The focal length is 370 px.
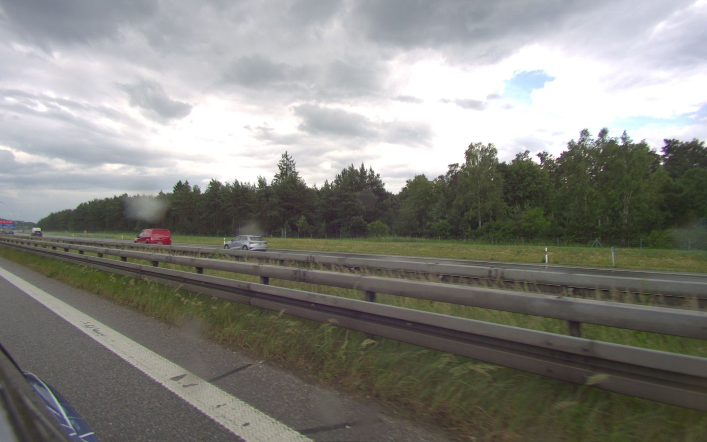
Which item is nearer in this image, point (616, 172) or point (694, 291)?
point (694, 291)

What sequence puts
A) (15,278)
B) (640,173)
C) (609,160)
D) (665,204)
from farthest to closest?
1. (665,204)
2. (609,160)
3. (640,173)
4. (15,278)

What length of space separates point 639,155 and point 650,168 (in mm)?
3419

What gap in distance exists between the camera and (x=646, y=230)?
3950cm

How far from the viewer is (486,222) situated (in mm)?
53519

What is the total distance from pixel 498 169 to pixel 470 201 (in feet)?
33.7

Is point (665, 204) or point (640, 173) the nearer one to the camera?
point (640, 173)

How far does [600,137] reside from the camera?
4416 centimetres

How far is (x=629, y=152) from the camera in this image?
39.4m

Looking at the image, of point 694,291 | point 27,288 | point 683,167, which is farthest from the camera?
point 683,167

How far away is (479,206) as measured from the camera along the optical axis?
164ft

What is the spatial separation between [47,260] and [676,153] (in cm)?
9026

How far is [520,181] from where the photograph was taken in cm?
5722

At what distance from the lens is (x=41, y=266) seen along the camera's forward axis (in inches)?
520

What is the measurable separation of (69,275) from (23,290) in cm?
164

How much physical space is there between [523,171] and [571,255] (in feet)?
95.7

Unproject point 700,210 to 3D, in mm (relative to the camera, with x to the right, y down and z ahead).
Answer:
(41714, -1091, 43475)

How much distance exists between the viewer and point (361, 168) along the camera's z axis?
233ft

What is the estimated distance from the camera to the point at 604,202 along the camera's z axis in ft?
130

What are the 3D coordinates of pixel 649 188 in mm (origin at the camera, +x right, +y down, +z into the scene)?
(32052, -3258, 39058)

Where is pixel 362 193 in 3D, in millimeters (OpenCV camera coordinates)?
(2742, -4587, 67217)

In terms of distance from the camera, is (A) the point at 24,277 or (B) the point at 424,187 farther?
(B) the point at 424,187

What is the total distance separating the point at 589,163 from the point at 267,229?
58.0 meters
